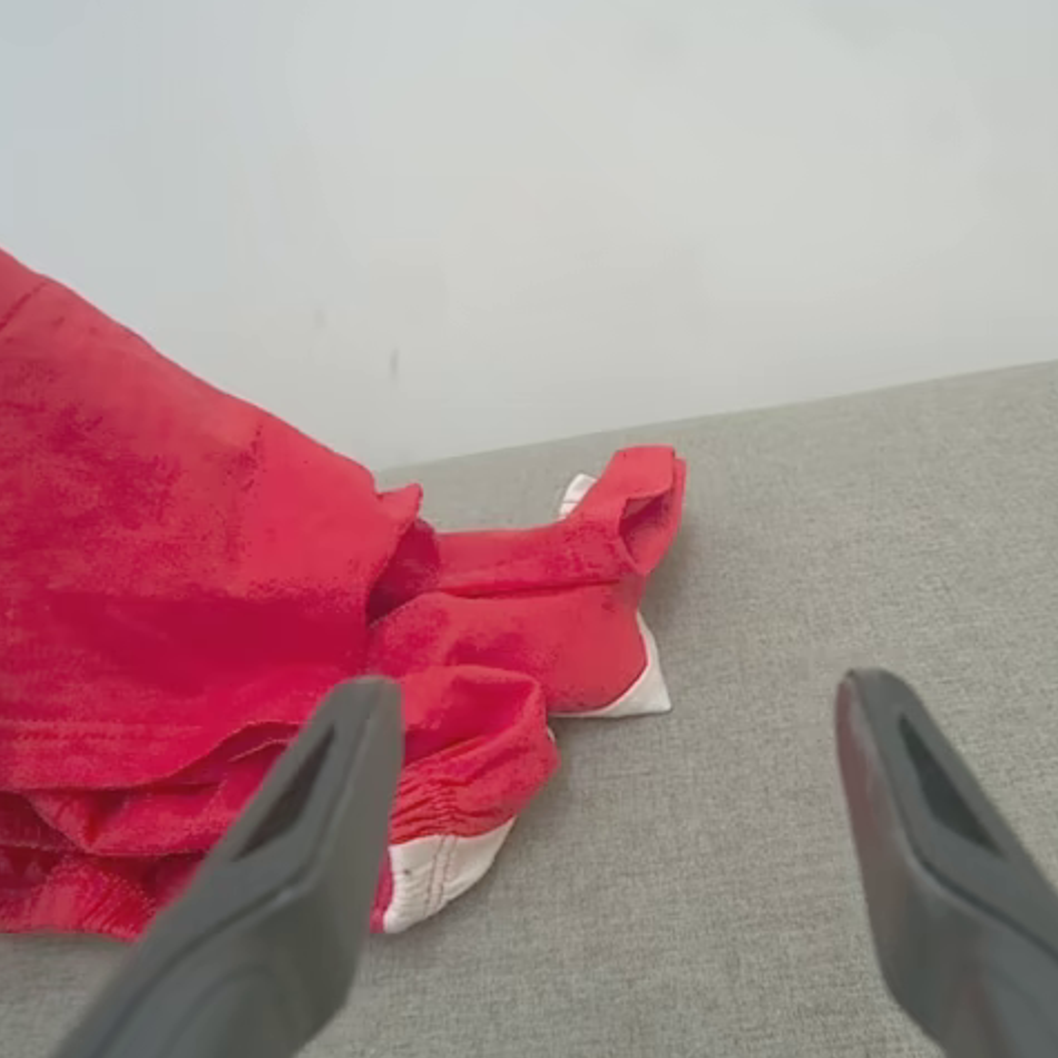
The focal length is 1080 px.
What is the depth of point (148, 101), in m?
0.56
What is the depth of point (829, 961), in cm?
25.4
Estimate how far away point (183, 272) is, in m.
0.61
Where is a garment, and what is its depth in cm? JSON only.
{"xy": [76, 569], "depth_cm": 24.8}
